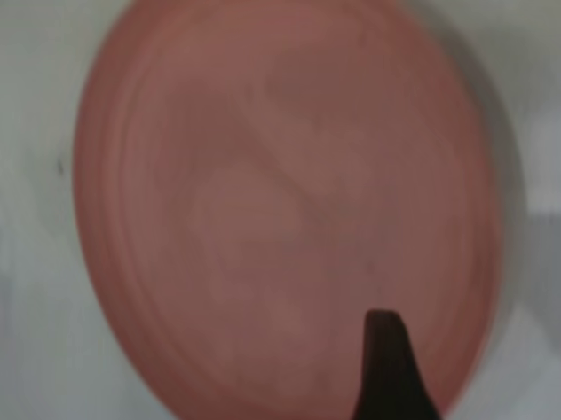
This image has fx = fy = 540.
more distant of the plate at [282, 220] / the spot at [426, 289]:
plate at [282, 220]
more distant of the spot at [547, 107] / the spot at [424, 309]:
spot at [424, 309]
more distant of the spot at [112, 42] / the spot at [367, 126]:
spot at [112, 42]
